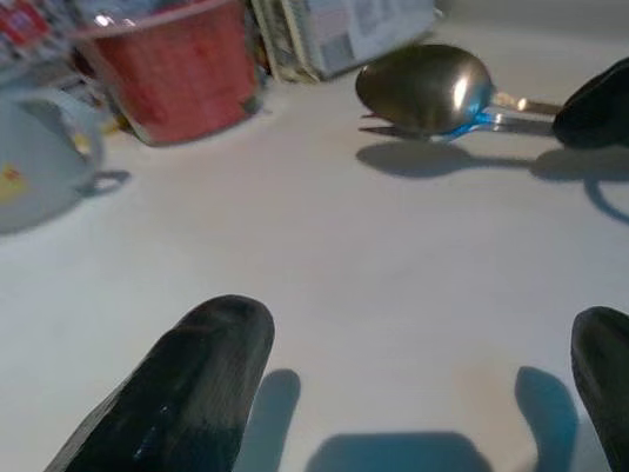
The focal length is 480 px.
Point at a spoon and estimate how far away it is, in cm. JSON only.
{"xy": [429, 88], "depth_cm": 21.4}
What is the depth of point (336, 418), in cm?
14.1
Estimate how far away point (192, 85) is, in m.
0.335
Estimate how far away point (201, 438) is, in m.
0.071
